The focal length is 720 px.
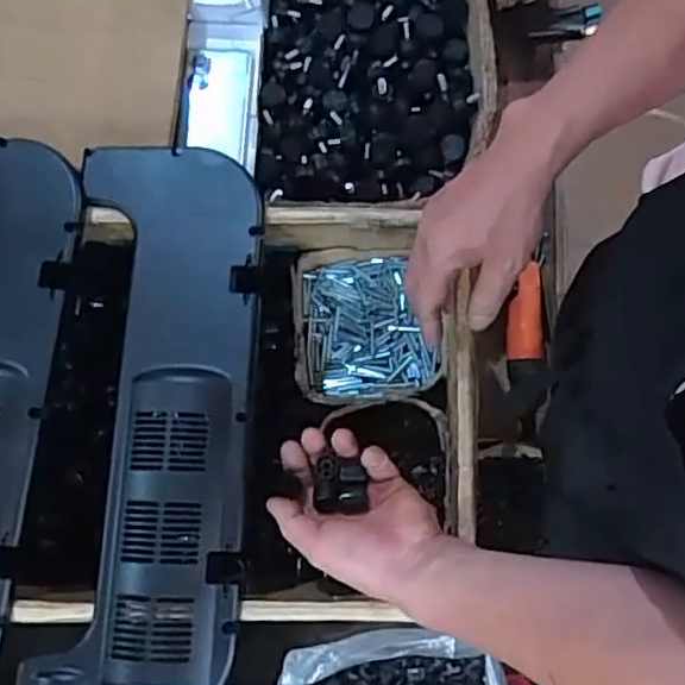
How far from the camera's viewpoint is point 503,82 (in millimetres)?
882

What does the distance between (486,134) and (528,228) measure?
224 millimetres

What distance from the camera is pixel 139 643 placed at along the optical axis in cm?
55.9

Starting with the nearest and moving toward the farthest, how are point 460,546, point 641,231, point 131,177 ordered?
point 641,231 < point 460,546 < point 131,177

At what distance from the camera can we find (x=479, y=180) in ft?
1.691

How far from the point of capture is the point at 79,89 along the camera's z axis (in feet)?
2.448

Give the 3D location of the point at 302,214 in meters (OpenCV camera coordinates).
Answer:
(-0.034, -0.115, 0.640)

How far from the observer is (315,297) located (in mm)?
762

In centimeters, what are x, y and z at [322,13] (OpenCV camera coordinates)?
(-2.0, -37.0, 80.1)

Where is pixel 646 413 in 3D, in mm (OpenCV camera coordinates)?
(174, 40, 406)

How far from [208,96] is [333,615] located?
544 mm

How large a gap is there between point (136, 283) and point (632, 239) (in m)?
0.440

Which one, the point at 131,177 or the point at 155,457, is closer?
the point at 155,457

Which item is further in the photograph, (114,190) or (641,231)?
(114,190)

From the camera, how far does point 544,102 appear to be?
1.629 ft

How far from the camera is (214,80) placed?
782 mm

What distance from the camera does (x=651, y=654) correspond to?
40.0 centimetres

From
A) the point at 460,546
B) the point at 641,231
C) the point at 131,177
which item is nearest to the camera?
the point at 641,231

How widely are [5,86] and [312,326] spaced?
15.22 inches

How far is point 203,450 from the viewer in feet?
1.923

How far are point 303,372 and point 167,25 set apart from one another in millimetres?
400

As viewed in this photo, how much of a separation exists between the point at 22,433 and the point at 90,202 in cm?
21.0

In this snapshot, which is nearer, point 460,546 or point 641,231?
point 641,231
